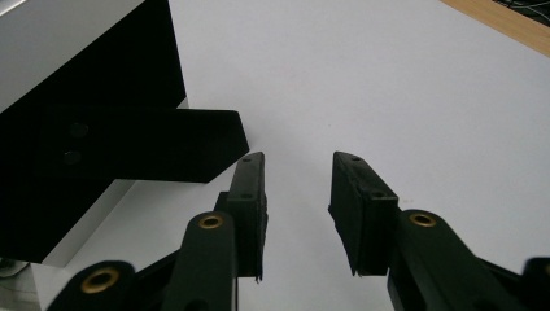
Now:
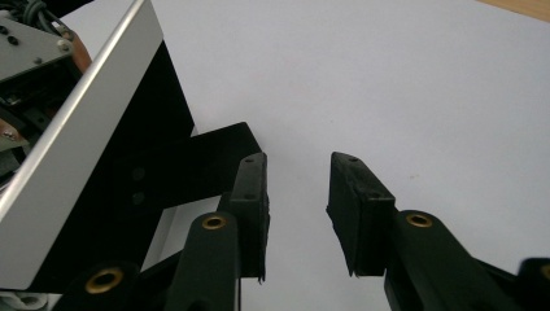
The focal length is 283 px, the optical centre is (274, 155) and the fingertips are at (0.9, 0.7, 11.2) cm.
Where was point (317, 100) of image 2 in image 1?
[317, 100]
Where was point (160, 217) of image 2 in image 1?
[107, 186]
